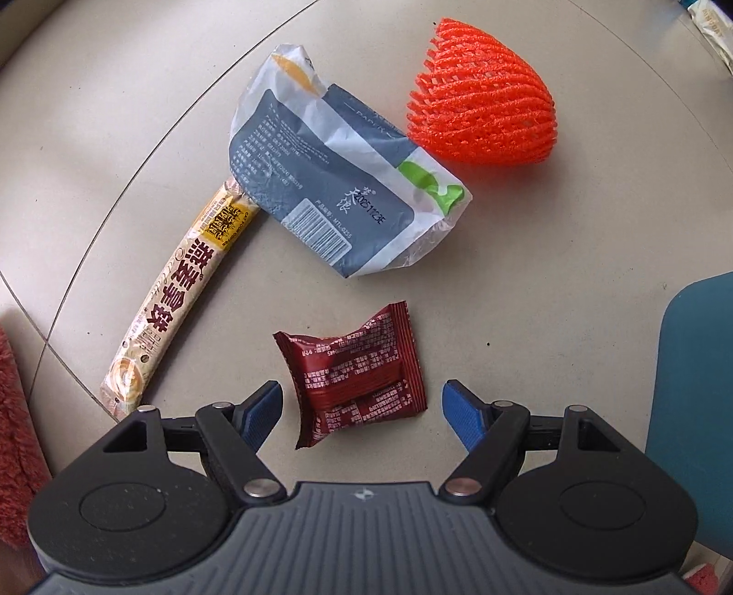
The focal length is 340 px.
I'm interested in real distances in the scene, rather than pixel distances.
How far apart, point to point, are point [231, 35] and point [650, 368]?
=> 0.406 metres
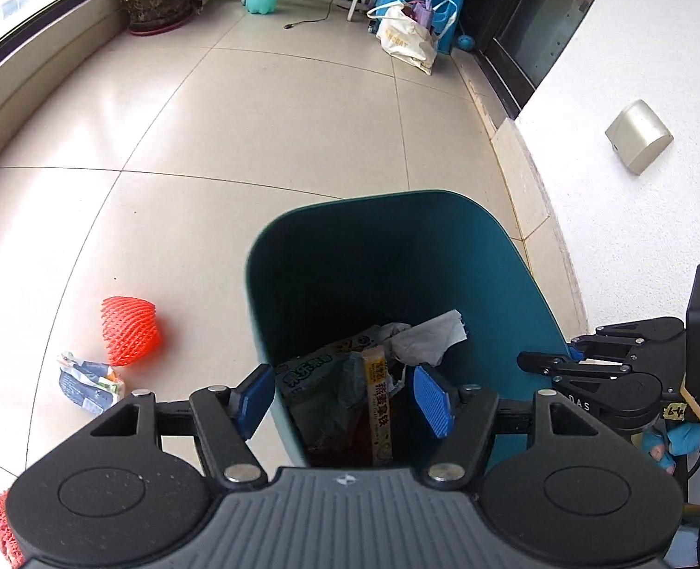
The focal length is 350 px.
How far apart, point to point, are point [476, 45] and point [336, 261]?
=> 1.390 metres
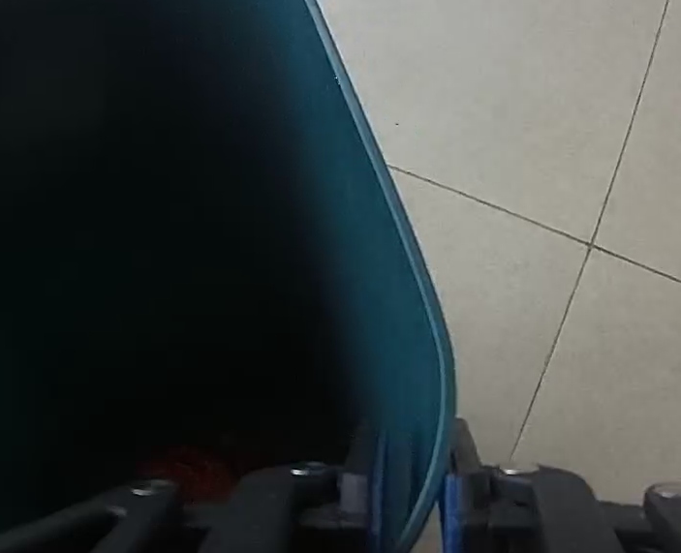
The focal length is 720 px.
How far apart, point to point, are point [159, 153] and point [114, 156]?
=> 0.017 metres
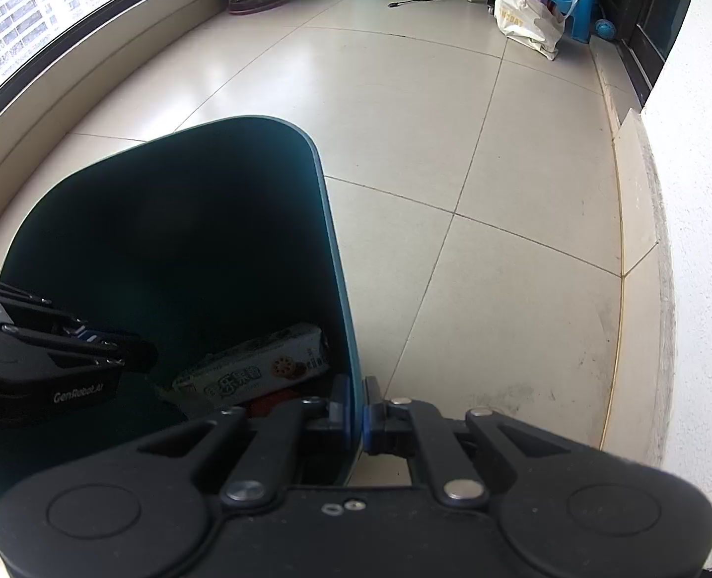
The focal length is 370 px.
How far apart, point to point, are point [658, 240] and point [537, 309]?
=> 0.198 metres
